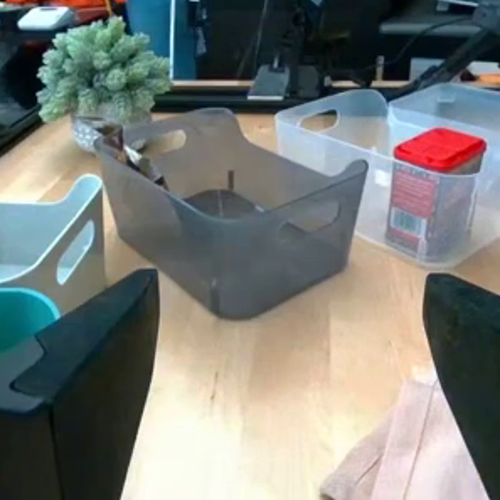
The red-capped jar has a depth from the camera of thirty-nine centimetres.
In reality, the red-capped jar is six centimetres wide.
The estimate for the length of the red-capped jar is ten centimetres.
